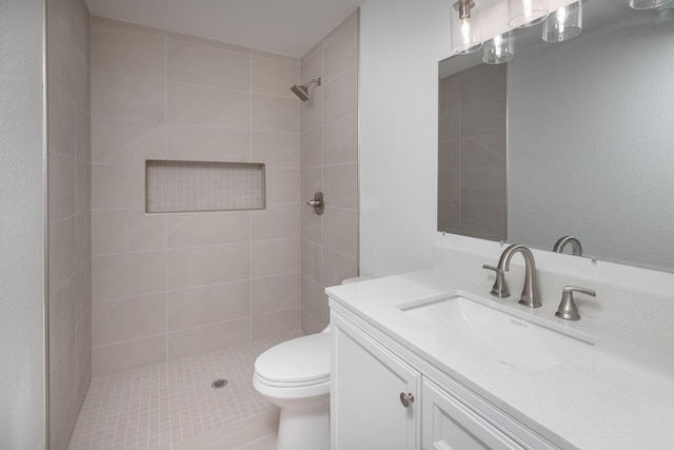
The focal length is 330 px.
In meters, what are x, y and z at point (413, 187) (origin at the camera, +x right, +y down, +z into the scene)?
(0.37, -0.18, 1.60)

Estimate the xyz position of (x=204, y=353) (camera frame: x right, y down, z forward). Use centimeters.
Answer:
(-97, 94, 245)

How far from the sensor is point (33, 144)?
1.17 m

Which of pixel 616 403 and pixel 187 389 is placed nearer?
pixel 616 403

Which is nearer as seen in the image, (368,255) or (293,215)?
(368,255)

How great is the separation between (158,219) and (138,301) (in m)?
0.57

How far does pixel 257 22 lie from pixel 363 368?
2.10 m

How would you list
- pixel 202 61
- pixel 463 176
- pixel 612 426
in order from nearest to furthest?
pixel 612 426
pixel 463 176
pixel 202 61

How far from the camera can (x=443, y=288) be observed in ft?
3.99

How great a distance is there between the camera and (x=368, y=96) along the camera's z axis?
1896mm

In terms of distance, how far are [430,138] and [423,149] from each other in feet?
0.18

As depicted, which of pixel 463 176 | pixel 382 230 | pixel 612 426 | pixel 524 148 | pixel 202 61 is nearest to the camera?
pixel 612 426

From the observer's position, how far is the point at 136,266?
221 cm

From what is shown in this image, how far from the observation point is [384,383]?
0.92 metres

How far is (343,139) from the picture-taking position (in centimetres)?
212

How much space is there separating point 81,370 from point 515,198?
234 cm

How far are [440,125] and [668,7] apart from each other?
0.73m

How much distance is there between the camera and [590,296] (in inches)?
37.1

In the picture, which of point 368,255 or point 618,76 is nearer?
point 618,76

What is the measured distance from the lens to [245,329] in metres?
2.59

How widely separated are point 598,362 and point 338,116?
72.6 inches

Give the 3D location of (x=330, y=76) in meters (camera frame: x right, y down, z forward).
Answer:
(-0.05, -1.01, 2.25)

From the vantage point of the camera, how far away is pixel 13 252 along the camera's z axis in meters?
1.04
